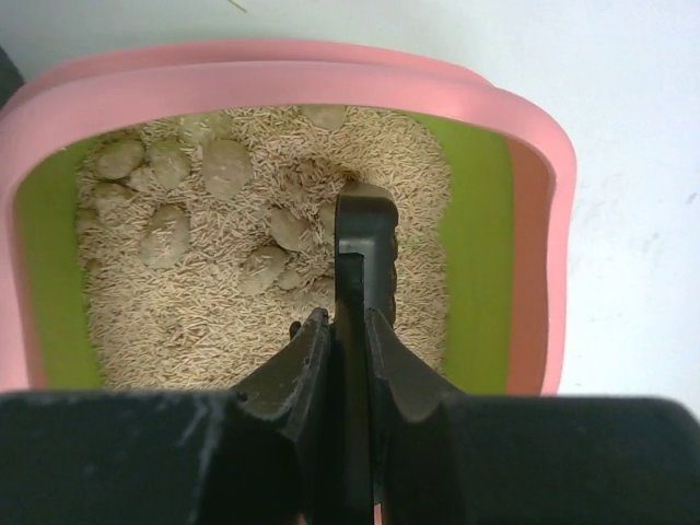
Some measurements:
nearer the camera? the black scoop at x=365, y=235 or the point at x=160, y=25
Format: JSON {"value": "black scoop at x=365, y=235"}
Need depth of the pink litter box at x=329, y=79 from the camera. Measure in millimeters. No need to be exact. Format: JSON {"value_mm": 151}
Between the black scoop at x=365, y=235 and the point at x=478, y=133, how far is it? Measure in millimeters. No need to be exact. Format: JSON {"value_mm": 116}
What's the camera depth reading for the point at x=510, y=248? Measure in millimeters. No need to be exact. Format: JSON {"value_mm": 243}
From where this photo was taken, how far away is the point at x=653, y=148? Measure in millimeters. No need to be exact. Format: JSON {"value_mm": 362}
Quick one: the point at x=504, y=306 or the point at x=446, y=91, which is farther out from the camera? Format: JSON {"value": "point at x=504, y=306"}
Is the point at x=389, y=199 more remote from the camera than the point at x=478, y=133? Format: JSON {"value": false}
